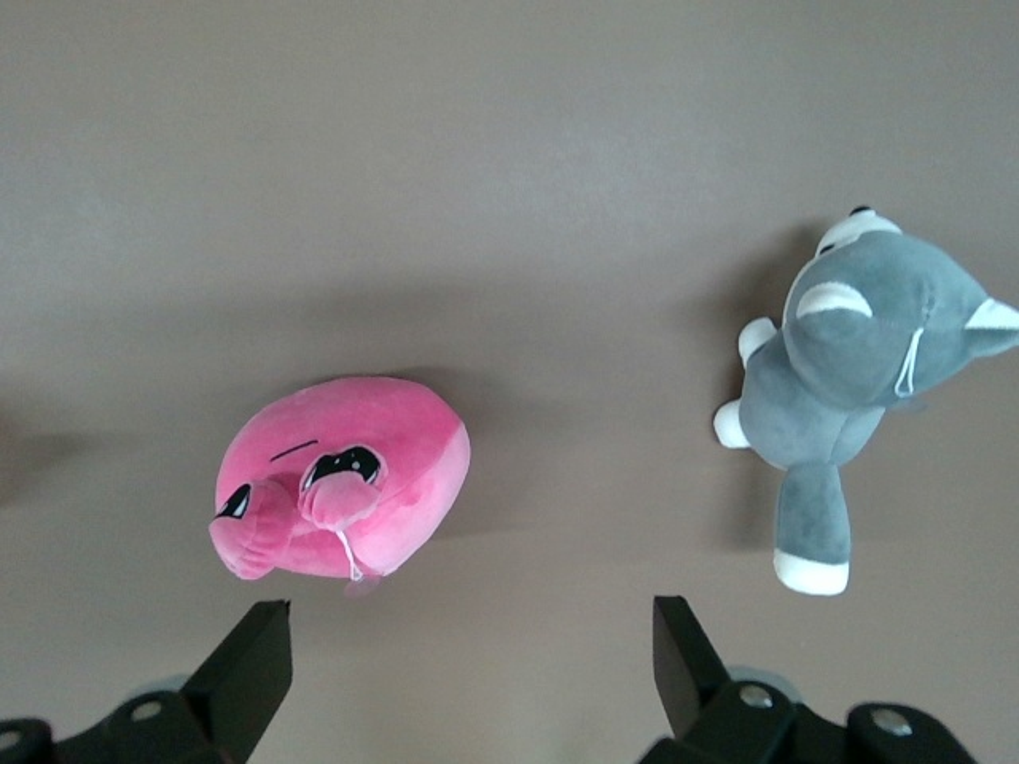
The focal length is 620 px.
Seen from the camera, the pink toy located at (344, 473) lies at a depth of 13.7 inches.
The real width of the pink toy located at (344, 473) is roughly 6.5 inches.
